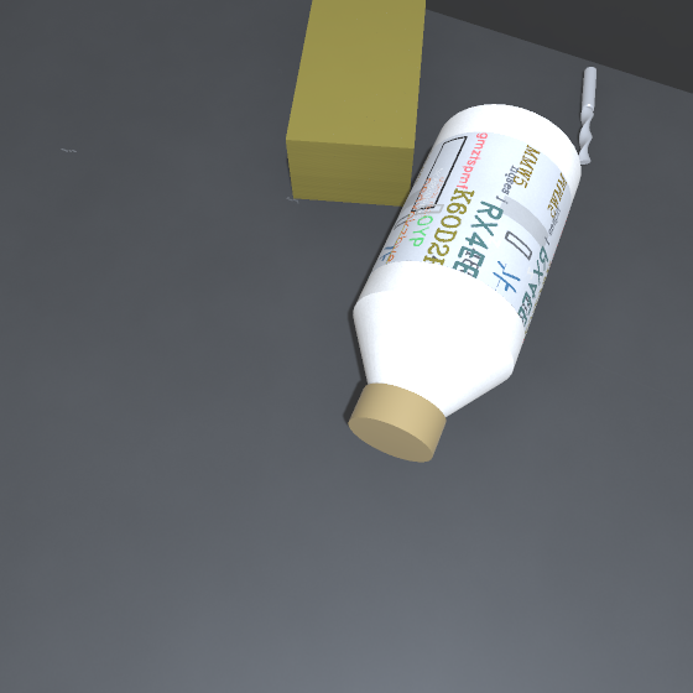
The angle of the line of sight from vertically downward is 27 deg.
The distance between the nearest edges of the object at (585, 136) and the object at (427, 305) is 4.1 cm.
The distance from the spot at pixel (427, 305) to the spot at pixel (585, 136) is 15.8 cm.
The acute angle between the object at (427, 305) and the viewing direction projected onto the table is 25 deg.
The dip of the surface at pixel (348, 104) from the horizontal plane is 0 deg.
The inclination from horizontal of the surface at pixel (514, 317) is 53 deg.
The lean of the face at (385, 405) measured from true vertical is 73 deg.
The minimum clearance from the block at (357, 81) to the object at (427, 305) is 0.6 cm.
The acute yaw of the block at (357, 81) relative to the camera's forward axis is 8 deg.
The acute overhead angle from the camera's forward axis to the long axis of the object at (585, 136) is 14 deg.
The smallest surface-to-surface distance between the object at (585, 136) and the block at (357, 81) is 7.6 cm.
